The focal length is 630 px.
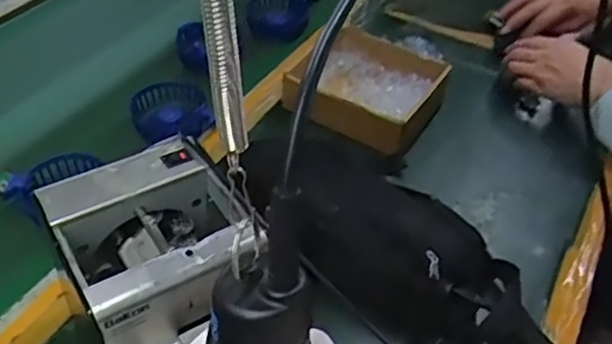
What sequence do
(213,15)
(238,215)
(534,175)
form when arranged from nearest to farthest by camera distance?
1. (213,15)
2. (238,215)
3. (534,175)

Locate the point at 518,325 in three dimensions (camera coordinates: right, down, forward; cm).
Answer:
(17.6, 12.7, 52.0)

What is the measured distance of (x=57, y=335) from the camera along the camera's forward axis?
0.51 metres

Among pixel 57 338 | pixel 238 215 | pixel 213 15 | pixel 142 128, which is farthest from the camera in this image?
pixel 142 128

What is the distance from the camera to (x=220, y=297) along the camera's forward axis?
237 mm

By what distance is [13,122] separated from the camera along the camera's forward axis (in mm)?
706

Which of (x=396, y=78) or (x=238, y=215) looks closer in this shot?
(x=238, y=215)

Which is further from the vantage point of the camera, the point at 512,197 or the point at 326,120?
the point at 326,120

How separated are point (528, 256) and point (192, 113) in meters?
0.37

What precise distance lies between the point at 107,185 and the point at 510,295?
0.34m

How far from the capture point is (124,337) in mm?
428

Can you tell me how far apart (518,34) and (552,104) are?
3.73 inches

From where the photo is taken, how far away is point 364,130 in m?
0.66

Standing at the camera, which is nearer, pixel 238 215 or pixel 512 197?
pixel 238 215

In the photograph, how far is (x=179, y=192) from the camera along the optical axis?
46.9 centimetres

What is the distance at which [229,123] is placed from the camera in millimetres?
201

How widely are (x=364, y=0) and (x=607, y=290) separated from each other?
18.37 inches

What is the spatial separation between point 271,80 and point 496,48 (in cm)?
25.2

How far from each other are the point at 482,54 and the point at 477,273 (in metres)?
0.27

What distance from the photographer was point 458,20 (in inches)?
31.78

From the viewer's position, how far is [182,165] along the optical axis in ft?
1.49

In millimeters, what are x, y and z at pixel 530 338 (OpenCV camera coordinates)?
(183, 136, 515)

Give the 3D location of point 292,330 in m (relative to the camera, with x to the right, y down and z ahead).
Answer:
(-0.005, 0.062, 0.245)
